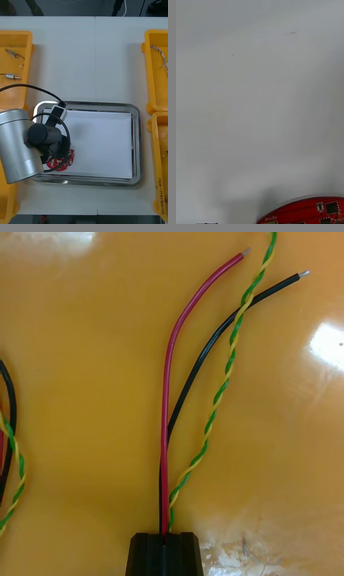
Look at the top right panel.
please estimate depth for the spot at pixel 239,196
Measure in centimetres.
That's 11.6 cm.
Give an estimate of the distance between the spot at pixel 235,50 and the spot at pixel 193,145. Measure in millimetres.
Estimated: 47 mm.
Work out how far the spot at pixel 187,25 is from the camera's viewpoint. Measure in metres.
Estimated at 0.104 m.
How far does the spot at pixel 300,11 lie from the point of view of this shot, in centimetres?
10.4 cm from the camera.
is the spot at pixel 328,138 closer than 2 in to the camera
nope
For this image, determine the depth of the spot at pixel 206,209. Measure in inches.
4.6 in from the camera.
